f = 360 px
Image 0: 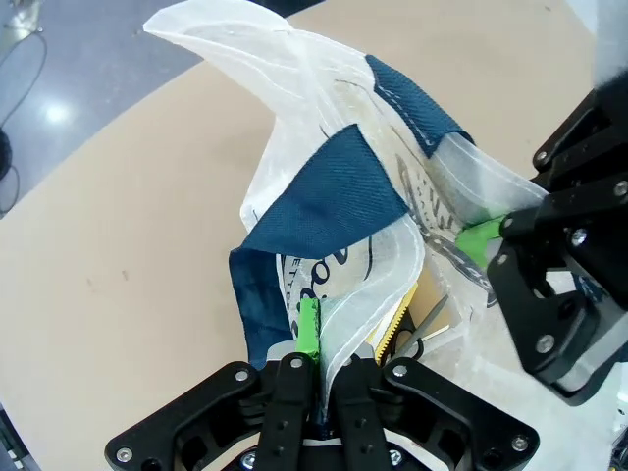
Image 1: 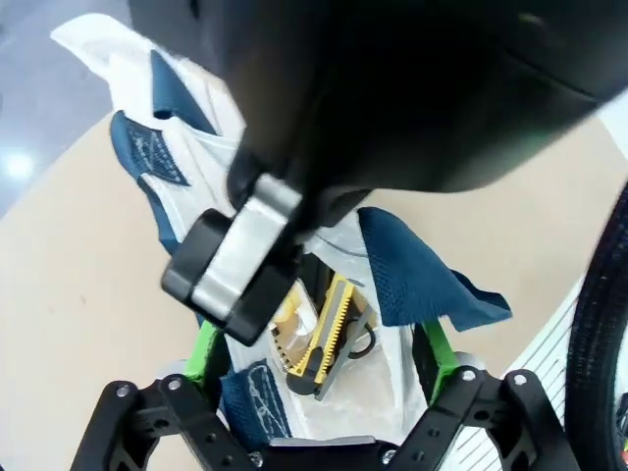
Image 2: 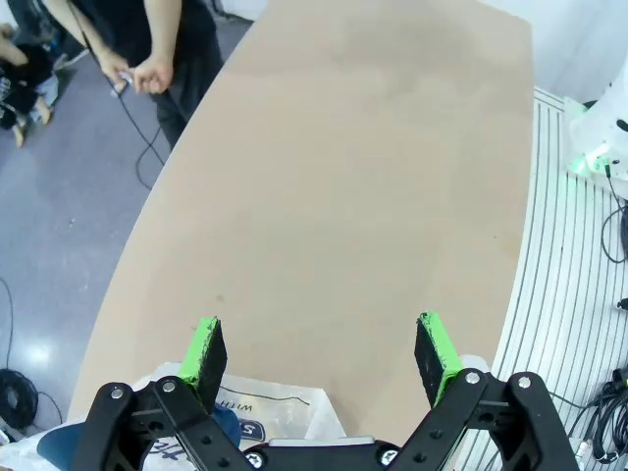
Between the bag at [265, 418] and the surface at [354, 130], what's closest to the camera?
the bag at [265, 418]
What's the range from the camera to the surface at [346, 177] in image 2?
53.5 cm
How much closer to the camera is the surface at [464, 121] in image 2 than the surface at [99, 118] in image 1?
76.6 cm
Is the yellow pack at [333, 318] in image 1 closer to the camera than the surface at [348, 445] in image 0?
no
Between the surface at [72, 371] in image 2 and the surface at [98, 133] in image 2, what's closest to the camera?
the surface at [72, 371] in image 2
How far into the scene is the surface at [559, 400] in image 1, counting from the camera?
38.8 cm
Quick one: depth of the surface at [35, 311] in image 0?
38.6 cm
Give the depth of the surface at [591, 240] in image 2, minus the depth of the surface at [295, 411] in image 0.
54.1 cm
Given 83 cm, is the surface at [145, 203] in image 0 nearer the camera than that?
yes
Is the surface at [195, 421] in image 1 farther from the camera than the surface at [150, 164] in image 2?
no
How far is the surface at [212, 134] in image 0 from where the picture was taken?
39.6 cm
